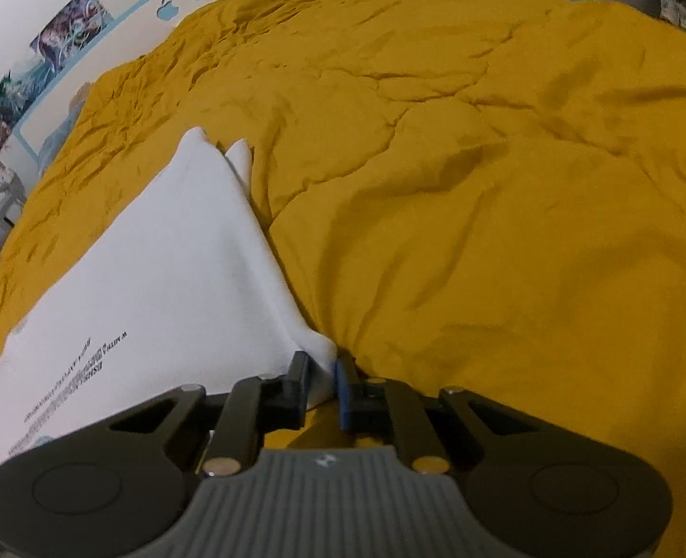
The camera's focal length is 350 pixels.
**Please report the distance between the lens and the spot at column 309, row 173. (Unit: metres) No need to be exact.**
0.21 m or so.

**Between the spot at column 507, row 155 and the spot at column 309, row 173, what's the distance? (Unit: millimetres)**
It's about 118 mm.

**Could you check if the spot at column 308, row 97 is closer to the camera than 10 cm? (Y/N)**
N.

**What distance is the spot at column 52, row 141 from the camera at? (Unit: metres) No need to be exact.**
About 1.07 m from the camera.

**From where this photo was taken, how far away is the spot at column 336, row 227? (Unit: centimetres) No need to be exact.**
17 cm, roughly.

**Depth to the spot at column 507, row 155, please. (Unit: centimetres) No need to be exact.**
Approximately 15 cm.

